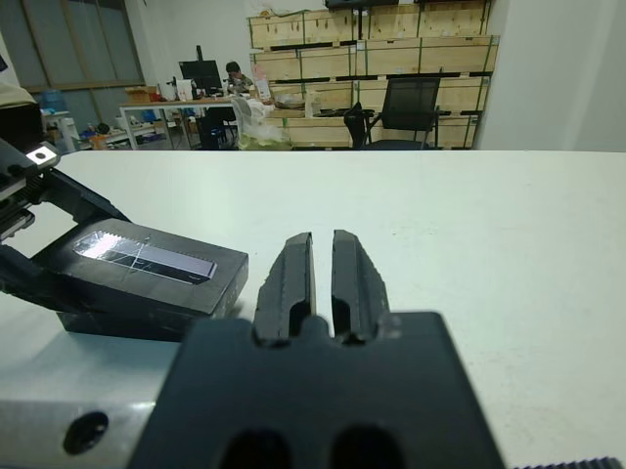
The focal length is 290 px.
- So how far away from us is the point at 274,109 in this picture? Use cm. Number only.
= 254.6
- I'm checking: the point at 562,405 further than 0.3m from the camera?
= No
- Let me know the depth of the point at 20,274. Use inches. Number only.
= 5.9
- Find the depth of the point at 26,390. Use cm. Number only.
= 15.9
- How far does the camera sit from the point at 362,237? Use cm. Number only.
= 30.0
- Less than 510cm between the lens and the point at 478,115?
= Yes
